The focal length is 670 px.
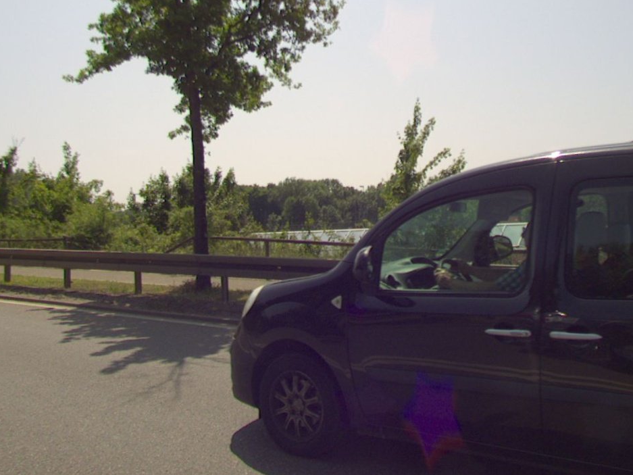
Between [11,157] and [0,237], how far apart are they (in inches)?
252

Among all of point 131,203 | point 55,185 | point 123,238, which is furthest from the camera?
point 55,185

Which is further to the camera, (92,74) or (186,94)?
(92,74)

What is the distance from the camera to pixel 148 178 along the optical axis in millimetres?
23194

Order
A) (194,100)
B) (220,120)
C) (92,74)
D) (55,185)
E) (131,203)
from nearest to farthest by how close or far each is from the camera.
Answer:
(194,100), (92,74), (220,120), (131,203), (55,185)

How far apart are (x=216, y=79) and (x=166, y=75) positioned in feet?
2.83

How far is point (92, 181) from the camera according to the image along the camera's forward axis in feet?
86.7

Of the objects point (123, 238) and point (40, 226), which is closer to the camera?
point (123, 238)

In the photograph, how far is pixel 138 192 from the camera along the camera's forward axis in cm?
2280

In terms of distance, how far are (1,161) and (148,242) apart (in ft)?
37.5

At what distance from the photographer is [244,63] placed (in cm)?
1142

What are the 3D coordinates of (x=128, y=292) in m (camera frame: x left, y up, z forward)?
(3.25, -0.91, 11.86)

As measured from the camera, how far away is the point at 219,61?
11.2 meters

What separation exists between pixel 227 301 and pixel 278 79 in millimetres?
4399

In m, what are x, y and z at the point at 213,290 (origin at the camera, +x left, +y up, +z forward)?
(1.71, -0.85, 11.35)

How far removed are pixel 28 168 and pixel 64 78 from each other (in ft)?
45.2

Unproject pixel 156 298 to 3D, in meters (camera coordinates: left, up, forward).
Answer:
(2.44, -0.90, 10.49)

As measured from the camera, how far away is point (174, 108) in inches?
519

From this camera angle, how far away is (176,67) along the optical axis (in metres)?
12.0

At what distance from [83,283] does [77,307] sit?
3517 mm

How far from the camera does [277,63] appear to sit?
12.2 meters

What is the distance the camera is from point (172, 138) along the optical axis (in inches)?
528

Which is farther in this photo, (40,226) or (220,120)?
(40,226)
